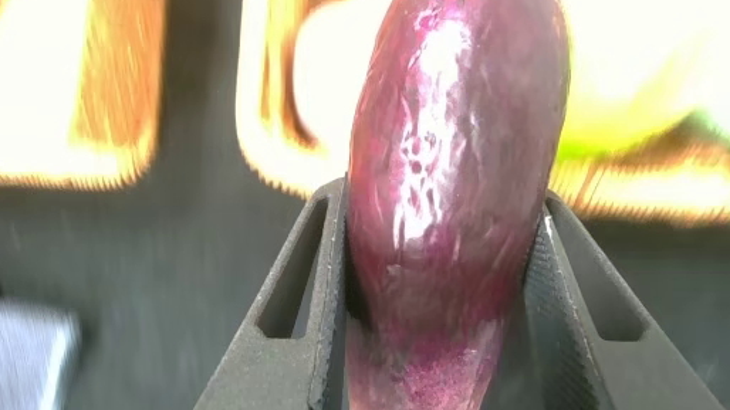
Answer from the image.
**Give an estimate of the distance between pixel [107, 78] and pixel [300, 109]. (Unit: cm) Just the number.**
8.5

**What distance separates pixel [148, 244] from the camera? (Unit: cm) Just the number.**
25.2

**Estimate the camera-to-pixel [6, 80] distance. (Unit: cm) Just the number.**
25.3

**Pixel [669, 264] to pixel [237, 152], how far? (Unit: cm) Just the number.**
23.7

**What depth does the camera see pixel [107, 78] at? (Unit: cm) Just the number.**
21.0

